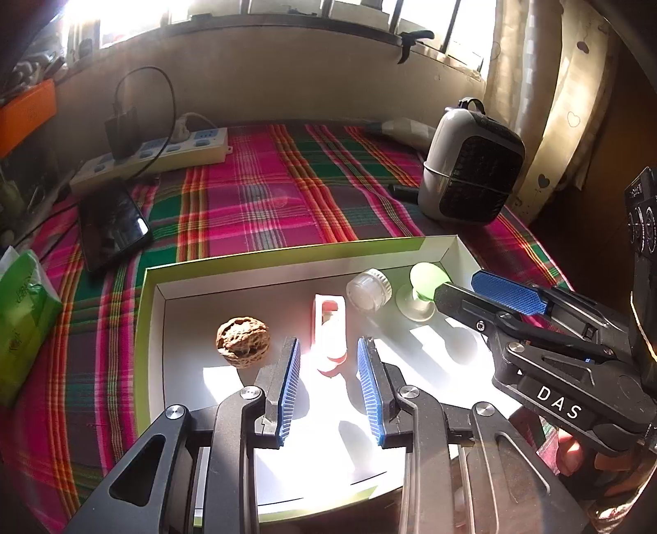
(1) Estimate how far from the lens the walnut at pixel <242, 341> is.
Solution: 12.5 cm or so.
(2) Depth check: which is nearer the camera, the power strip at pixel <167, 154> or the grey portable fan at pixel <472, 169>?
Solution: The nearer one is the grey portable fan.
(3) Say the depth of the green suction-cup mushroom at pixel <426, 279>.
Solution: 16.7 cm, roughly.
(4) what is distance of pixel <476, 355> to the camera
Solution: I'd estimate 16.8 cm.
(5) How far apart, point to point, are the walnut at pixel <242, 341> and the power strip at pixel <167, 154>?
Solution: Straight line: 27.6 cm.
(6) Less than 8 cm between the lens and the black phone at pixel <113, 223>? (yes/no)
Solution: no
